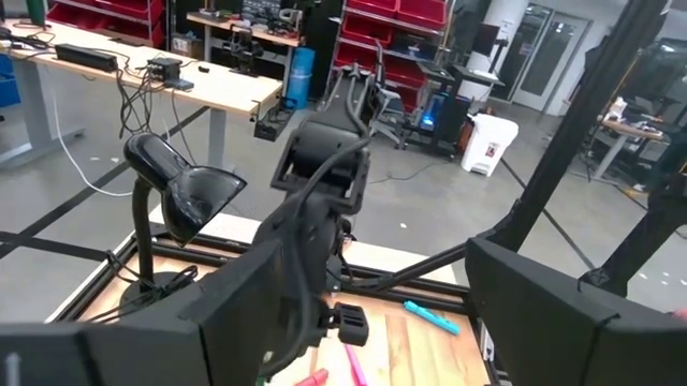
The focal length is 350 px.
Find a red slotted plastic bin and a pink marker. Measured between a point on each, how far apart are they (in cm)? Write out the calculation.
Red slotted plastic bin: pixel (361, 30), depth ≈ 412.3 cm
Pink marker: pixel (351, 354), depth ≈ 61.8 cm
Offset across the image ≈ 226.4 cm
Depth offset = 412.3 - 61.8 = 350.5 cm
Total distance = sqrt(offset across the image^2 + depth offset^2) = sqrt(226.4^2 + 350.5^2) = 417.3 cm
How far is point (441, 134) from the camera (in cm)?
409.9
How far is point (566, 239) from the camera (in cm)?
313.9
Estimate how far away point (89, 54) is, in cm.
172.9
